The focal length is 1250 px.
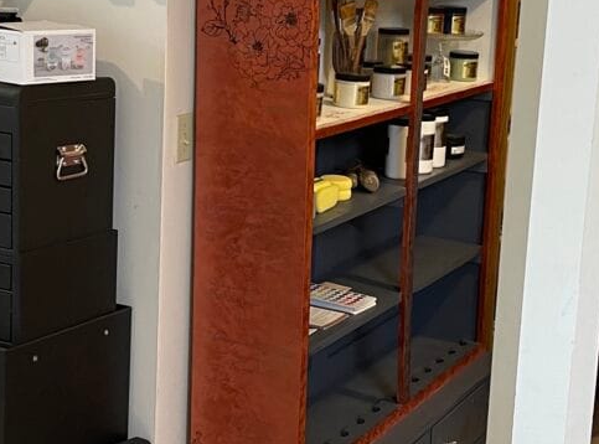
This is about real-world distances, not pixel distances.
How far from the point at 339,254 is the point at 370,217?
238mm

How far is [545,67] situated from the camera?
1.70m

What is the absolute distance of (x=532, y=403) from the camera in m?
1.81

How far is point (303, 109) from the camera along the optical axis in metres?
2.79

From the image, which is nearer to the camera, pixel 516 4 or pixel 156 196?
pixel 156 196

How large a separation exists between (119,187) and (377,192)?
0.85m

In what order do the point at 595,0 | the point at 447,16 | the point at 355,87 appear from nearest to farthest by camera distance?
the point at 595,0
the point at 355,87
the point at 447,16

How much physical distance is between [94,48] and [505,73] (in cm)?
168

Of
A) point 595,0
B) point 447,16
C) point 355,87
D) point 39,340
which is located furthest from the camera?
point 447,16

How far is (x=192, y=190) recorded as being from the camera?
2.96 meters

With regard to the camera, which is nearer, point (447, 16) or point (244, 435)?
point (244, 435)

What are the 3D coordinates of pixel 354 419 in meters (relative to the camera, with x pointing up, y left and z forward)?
(-0.54, -0.15, 3.45)

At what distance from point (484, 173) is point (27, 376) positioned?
1.89m

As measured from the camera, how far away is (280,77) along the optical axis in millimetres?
2793

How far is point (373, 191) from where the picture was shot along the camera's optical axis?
11.4 feet

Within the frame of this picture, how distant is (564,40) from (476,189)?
2416 mm

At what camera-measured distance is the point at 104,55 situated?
2.84 meters

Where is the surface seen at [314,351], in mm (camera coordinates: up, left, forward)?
(-319, -36, 3098)

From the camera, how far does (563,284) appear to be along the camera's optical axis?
175 cm

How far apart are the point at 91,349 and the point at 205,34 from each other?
760mm

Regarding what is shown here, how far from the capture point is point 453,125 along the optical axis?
4119mm

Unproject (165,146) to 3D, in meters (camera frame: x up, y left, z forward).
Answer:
(0.17, 0.30, 2.83)

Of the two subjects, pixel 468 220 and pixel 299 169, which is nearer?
pixel 299 169
